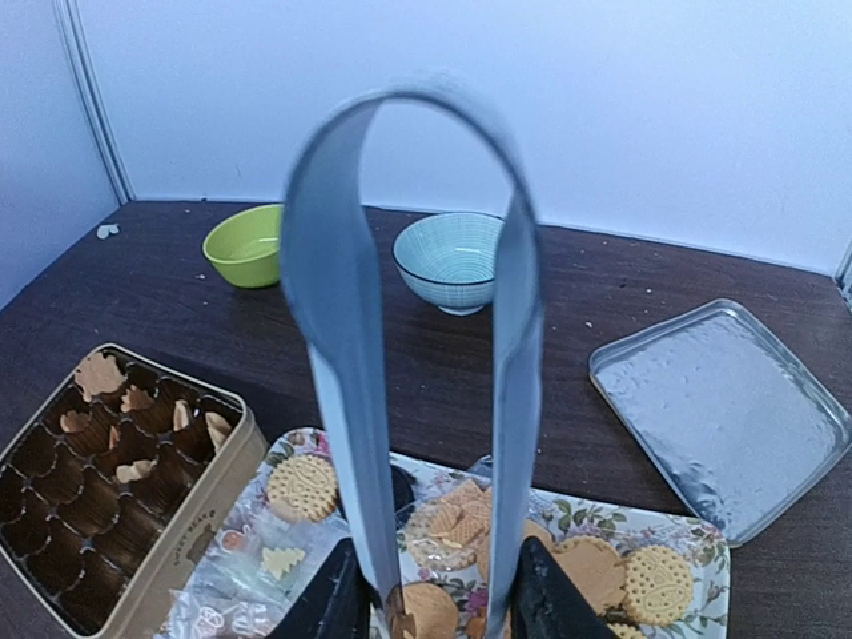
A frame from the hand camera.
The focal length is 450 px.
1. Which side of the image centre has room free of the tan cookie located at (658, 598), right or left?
left
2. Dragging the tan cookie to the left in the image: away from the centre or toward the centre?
toward the centre
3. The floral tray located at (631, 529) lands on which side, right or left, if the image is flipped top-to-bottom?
right
